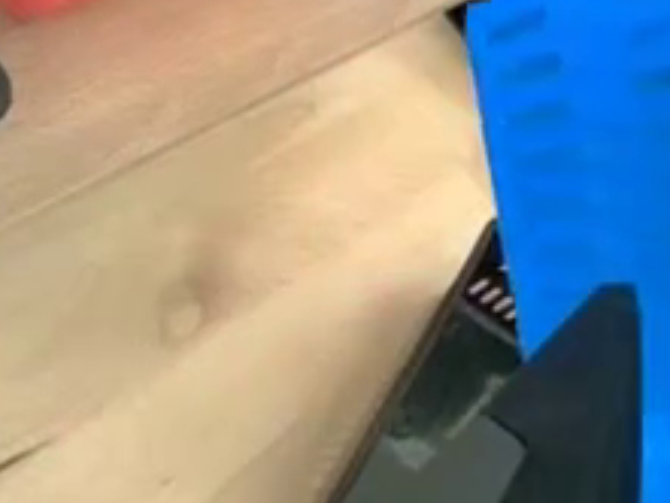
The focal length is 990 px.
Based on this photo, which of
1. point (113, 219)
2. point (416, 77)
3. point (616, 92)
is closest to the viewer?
point (616, 92)

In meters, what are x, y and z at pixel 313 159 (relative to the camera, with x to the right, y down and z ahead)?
(-0.007, -0.040, 0.438)

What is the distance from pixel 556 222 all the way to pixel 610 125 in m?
0.019

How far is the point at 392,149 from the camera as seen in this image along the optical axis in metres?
0.456

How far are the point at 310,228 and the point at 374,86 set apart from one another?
8.0cm

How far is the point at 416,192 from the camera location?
0.454 m

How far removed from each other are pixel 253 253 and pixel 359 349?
0.058m

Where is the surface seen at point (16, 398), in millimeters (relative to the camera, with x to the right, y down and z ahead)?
(-101, 48, 369)

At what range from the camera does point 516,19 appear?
15.9 centimetres

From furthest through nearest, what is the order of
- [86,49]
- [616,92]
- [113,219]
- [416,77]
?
1. [416,77]
2. [113,219]
3. [86,49]
4. [616,92]

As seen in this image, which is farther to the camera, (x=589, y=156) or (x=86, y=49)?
(x=86, y=49)

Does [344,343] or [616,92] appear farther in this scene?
[344,343]

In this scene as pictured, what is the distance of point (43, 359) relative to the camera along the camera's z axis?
0.375 m

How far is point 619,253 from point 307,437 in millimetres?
270

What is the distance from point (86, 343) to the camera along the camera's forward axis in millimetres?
382

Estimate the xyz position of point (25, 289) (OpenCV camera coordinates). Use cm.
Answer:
(-10.3, 1.2, 38.0)

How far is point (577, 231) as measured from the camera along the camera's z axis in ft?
0.494

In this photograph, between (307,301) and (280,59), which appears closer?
(280,59)

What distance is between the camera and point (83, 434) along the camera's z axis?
372 mm

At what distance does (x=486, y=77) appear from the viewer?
16.5 cm

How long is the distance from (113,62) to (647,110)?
6.06 inches

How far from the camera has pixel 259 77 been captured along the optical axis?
27.0cm

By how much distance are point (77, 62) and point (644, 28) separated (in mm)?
155
